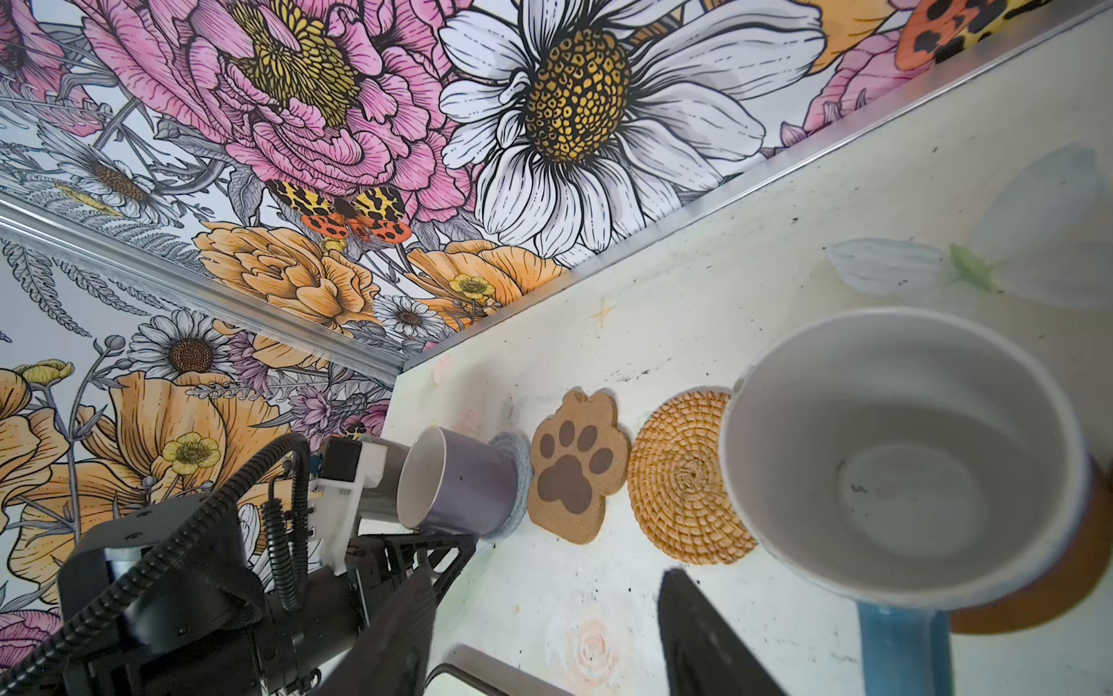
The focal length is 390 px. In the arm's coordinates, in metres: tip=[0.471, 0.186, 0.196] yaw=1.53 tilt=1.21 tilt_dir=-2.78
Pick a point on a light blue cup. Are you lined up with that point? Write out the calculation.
Light blue cup: pixel (902, 453)
Spot straight below the gripper: (798, 610)
Gap right in the picture ≈ 0.069 m
Gap up in the picture ≈ 0.056 m
Picture right, in the arm's axes = (cos(yaw), sin(yaw)) = (cos(1.53), sin(1.53)) = (0.041, 0.999)
Picture up, in the arm's axes = (-sin(yaw), cos(yaw)) = (-0.999, 0.041)
Move = gap right * picture right + gap up * picture up = 0.069 * (0.041, 0.999) + 0.056 * (-0.999, 0.041) = (-0.053, 0.071) m
New position = tip + move = (0.471, 0.186) + (-0.053, 0.071) = (0.418, 0.257) m
Distance to move = sqrt((-0.053)^2 + 0.071^2) = 0.089 m
Lined up (within 0.02 m)? 0.089 >= 0.02, so no
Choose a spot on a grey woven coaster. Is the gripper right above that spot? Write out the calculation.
Grey woven coaster: pixel (508, 443)
Spot straight below the gripper: (798, 610)
Gap right in the picture ≈ -0.239 m
Gap up in the picture ≈ 0.156 m
Picture right, in the arm's axes = (cos(yaw), sin(yaw)) = (cos(1.53), sin(1.53)) = (0.041, 0.999)
Picture up, in the arm's axes = (-sin(yaw), cos(yaw)) = (-0.999, 0.041)
Move = gap right * picture right + gap up * picture up = -0.239 * (0.041, 0.999) + 0.156 * (-0.999, 0.041) = (-0.166, -0.232) m
New position = tip + move = (0.471, 0.186) + (-0.166, -0.232) = (0.305, -0.046) m
Distance to move = sqrt((-0.166)^2 + (-0.232)^2) = 0.285 m
Lined up (within 0.02 m)? 0.285 >= 0.02, so no
